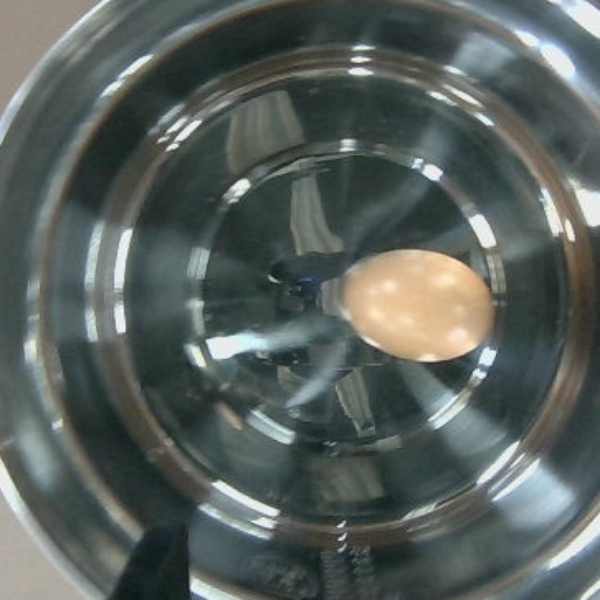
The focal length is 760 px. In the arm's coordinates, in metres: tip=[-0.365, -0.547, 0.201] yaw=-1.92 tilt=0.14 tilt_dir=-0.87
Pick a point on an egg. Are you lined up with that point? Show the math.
Egg: pixel (417, 303)
Going straight down, the gripper lands at: (360, 407)
Gap right in the picture ~ 0.017 m
Gap up in the picture ~ 0.046 m
Picture right, in the arm's axes = (cos(yaw), sin(yaw)) = (cos(-1.92), sin(-1.92)) = (-0.342, -0.940)
Picture up, in the arm's axes = (-sin(yaw), cos(yaw)) = (0.940, -0.342)
Move = gap right * picture right + gap up * picture up = 0.017 * (-0.342, -0.940) + 0.046 * (0.940, -0.342) = (0.037, -0.032) m
New position = tip + move = (-0.365, -0.547) + (0.037, -0.032) = (-0.328, -0.579) m
Length of the move = sqrt(0.037**2 + (-0.032)**2) = 0.049 m
Lined up (within 0.02 m)? 0.049 >= 0.02, so no
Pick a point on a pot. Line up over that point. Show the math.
Pot: pixel (304, 100)
Going straight down, the gripper lands at: (360, 407)
Gap right in the picture ~ -0.022 m
Gap up in the picture ~ 0.125 m
Picture right, in the arm's axes = (cos(yaw), sin(yaw)) = (cos(-1.92), sin(-1.92)) = (-0.342, -0.940)
Picture up, in the arm's axes = (-sin(yaw), cos(yaw)) = (0.940, -0.342)
Move = gap right * picture right + gap up * picture up = -0.022 * (-0.342, -0.940) + 0.125 * (0.940, -0.342) = (0.125, -0.022) m
New position = tip + move = (-0.365, -0.547) + (0.125, -0.022) = (-0.240, -0.569) m
Length of the move = sqrt(0.125**2 + (-0.022)**2) = 0.127 m
Lined up to begin with (within 0.02 m)? 0.127 >= 0.02, so no
